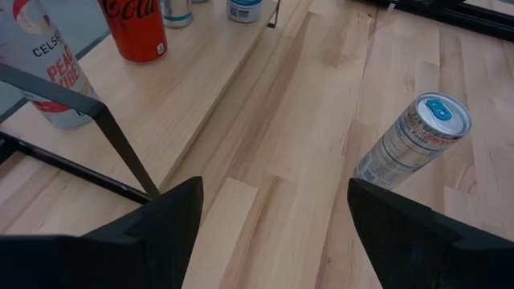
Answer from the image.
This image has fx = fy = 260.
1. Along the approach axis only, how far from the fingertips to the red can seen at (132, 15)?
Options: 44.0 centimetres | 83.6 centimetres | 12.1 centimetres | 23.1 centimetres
23.1 centimetres
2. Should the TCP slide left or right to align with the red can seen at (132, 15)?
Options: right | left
left
